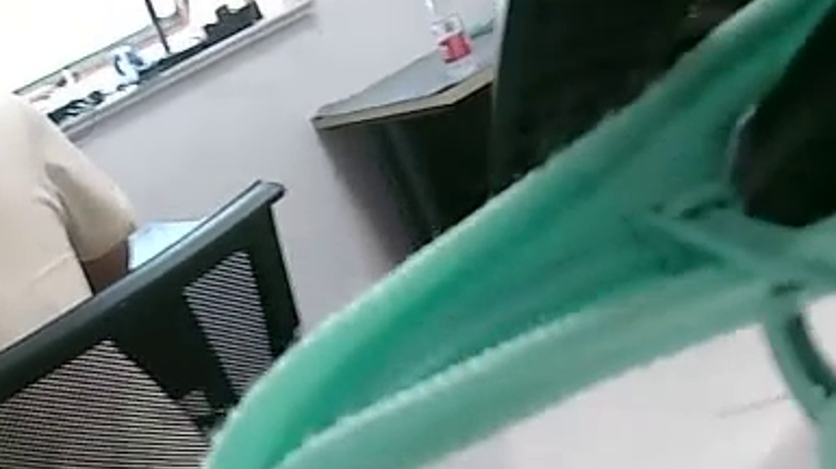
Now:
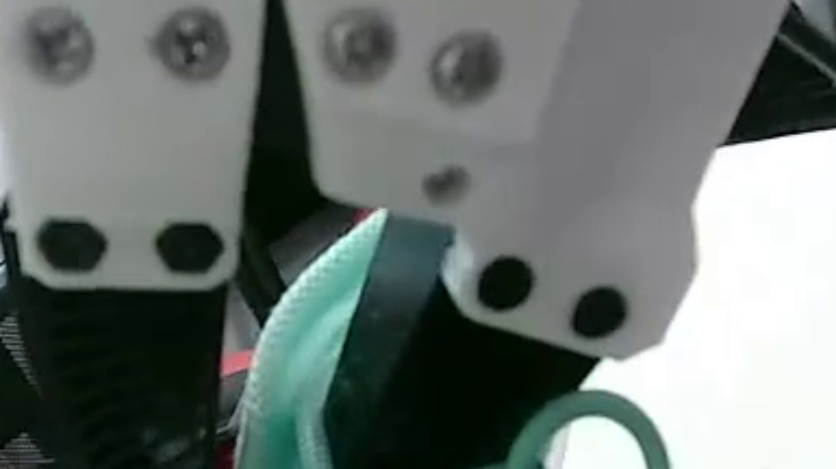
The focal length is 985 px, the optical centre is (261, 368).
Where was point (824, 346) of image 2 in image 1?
out of view
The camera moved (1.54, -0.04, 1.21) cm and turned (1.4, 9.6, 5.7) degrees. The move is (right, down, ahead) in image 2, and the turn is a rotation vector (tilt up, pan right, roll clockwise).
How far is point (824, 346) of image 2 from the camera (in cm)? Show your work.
Same point in image 1: out of view, so can't triangulate
Estimated depth ≈ 38.8 cm
